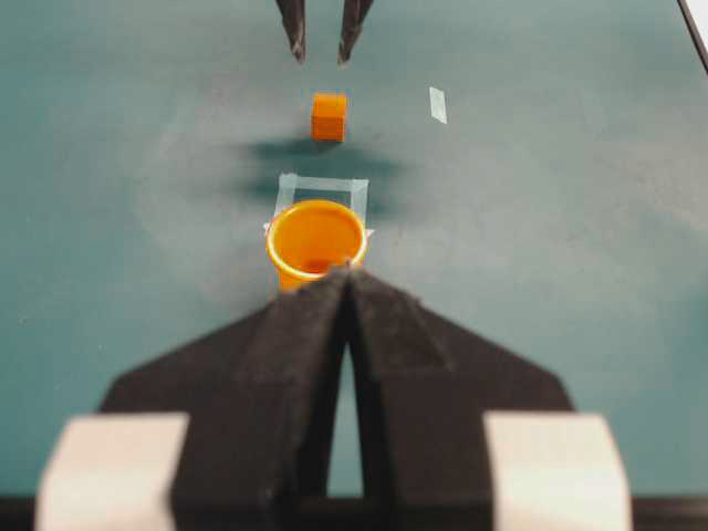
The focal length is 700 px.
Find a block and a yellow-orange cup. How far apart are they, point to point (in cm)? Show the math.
Block: at (329, 116), depth ≈ 56.5 cm
Yellow-orange cup: at (315, 238), depth ≈ 45.8 cm
Difference in the image plane ≈ 10.1 cm
Depth difference = 56.5 − 45.8 = 10.7 cm
Straight-line distance = √(difference in the image plane² + depth difference²) = √(10.1² + 10.7²) = 14.7 cm
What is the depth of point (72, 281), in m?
0.47
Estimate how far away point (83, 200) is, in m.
0.53
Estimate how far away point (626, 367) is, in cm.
44.4
